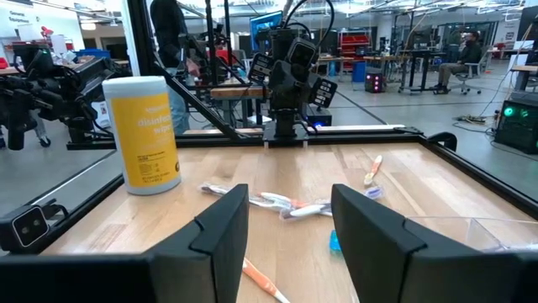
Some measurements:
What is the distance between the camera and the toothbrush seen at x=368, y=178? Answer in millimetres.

The camera is 548 mm from the toothbrush seen at x=368, y=178.

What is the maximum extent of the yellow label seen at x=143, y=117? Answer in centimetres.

Around 16.4 cm long.

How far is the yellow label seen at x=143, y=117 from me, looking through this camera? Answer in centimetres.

Approximately 47.2 cm.

